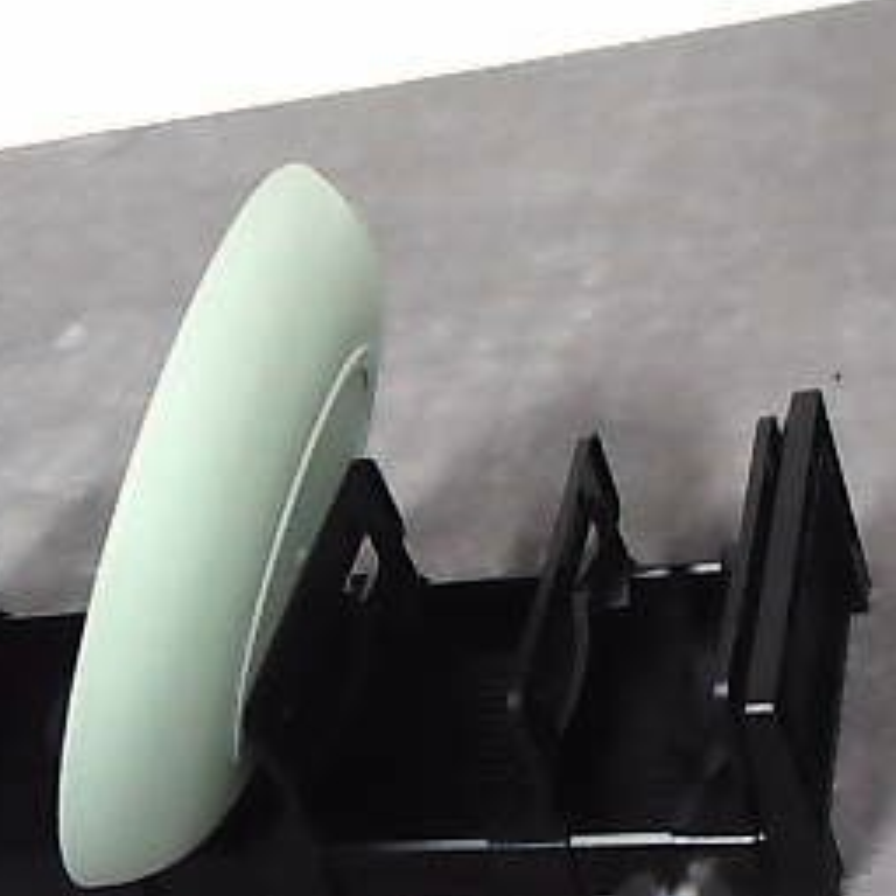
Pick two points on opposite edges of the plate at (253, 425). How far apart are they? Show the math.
Real span ≈ 17.9 cm
Edges: (93, 885), (339, 192)
Span in pixels = √((339 - 93)² + (885 - 192)²) = 735 px
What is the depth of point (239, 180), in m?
0.793
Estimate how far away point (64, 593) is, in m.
0.595
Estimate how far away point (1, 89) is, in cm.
88.0
